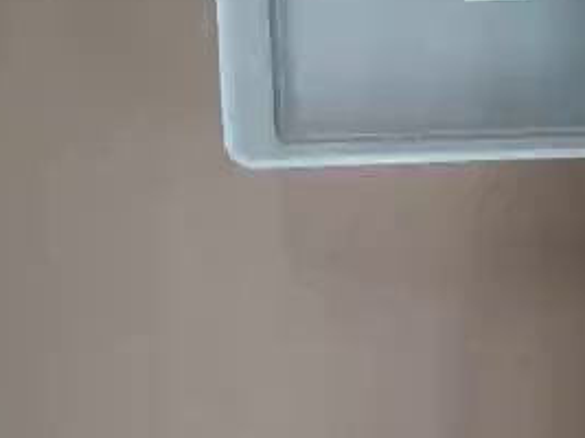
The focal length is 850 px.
Prompt: Report the depth value at the spot at (5,349).
Response: 25.4 in

Prompt: How far into the scene is the spot at (443,101), counting from the camera?
Response: 22.8 in

Prompt: How far off is the spot at (154,425) from the spot at (5,349)?
Response: 4.7 in

Prompt: What's the distance to the spot at (469,434) from the camera position?
Response: 23.5 in

Prompt: Distance of the spot at (529,224) from the lens?
Response: 22.7 in

